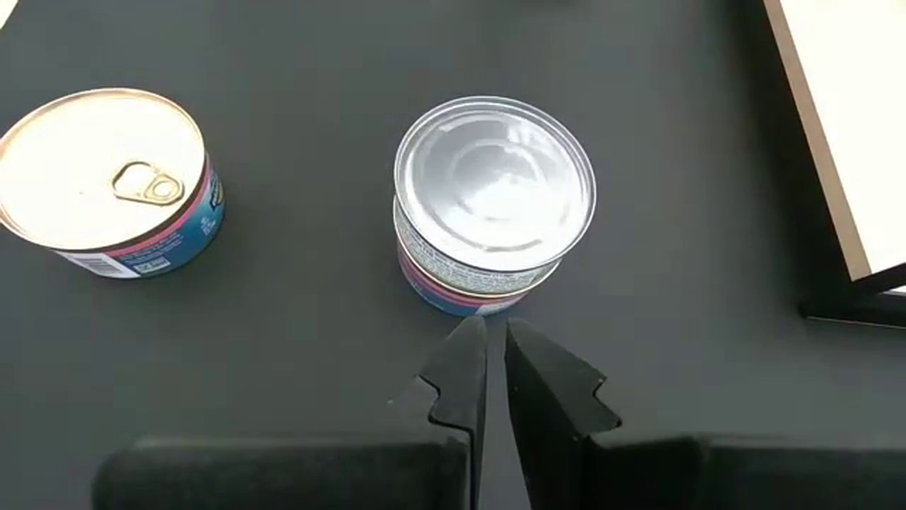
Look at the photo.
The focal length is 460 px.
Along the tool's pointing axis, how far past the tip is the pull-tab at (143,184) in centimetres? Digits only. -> 10.7
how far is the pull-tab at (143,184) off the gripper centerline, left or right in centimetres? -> left: 15.1
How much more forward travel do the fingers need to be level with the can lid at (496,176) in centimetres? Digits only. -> 9.7
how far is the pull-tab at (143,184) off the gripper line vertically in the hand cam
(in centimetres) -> up: 1.4
